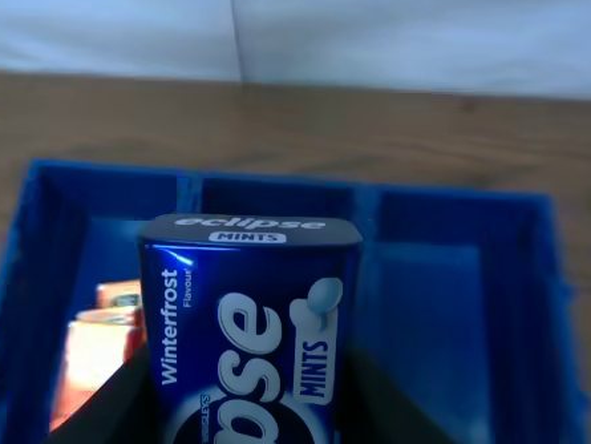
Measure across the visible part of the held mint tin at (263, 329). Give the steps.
True size ~ 3.1 cm
Endpoints: (146, 329), (344, 329)
Size in pixels = 344 - 146 = 198 px
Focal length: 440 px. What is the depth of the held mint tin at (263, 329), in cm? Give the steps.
Distance from the camera = focal length * true size / size in pixels = 440 * 3.1 / 198 = 6.9 cm
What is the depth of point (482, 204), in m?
0.252
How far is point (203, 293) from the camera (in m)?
0.066
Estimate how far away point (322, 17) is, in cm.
30.2
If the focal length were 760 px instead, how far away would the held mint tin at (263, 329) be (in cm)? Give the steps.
Distance from the camera = focal length * true size / size in pixels = 760 * 3.1 / 198 = 11.9 cm
